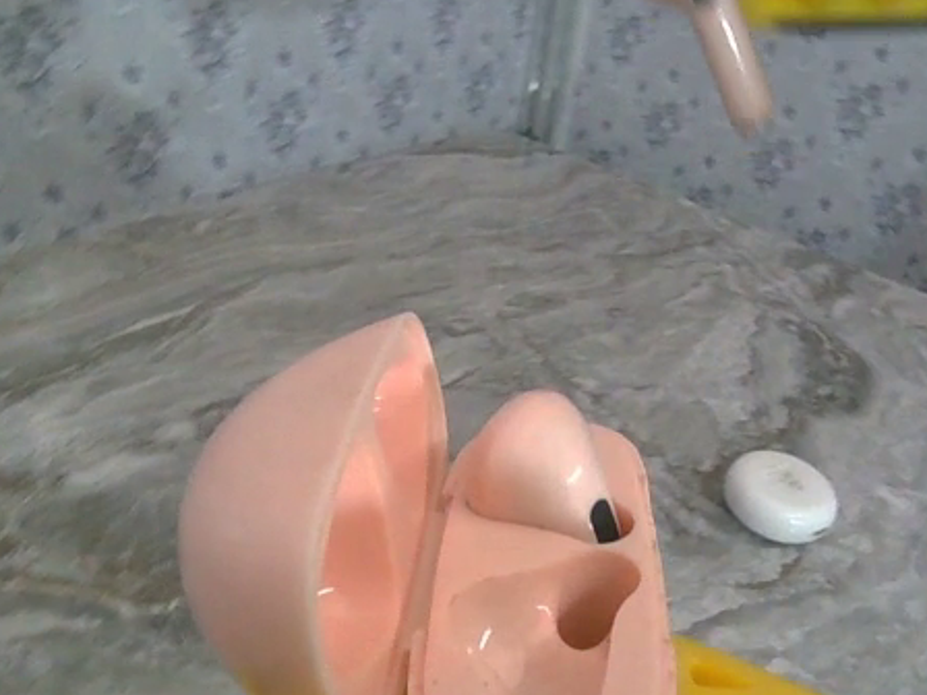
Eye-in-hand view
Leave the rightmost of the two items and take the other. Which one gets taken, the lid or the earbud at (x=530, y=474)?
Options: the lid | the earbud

the lid

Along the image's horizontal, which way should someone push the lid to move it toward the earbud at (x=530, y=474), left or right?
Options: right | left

right

